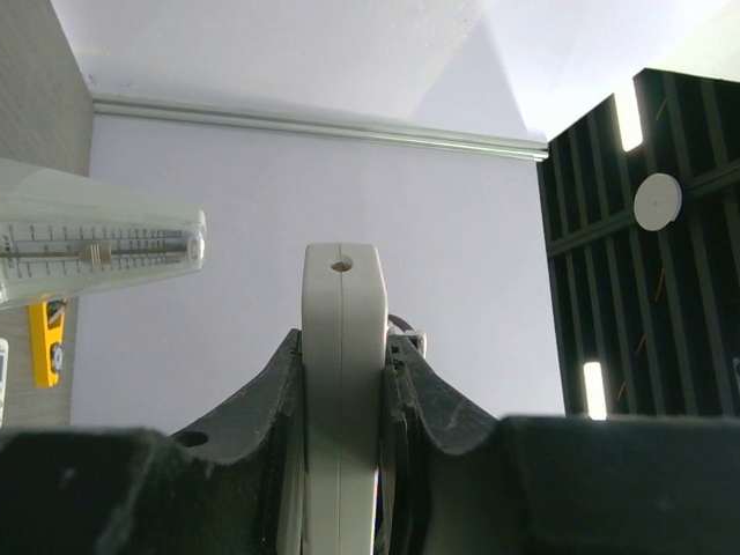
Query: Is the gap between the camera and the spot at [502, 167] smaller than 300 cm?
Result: Yes.
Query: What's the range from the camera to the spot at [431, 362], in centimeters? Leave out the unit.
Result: 97.8
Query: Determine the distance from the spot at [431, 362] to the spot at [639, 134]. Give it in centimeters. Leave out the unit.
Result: 183.7
